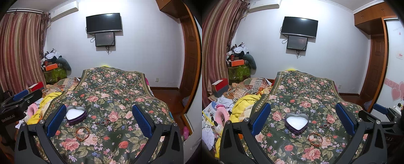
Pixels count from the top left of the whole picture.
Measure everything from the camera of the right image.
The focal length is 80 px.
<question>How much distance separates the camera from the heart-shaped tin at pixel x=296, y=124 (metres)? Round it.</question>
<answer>0.27 metres</answer>
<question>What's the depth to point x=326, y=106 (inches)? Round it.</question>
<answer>16 inches</answer>
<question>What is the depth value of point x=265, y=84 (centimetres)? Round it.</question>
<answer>102 centimetres</answer>
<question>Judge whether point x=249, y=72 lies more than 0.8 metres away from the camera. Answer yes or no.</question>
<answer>yes</answer>
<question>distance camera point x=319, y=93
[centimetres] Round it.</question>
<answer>79 centimetres</answer>
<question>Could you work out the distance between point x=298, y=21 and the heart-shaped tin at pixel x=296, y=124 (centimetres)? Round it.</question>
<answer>172 centimetres</answer>
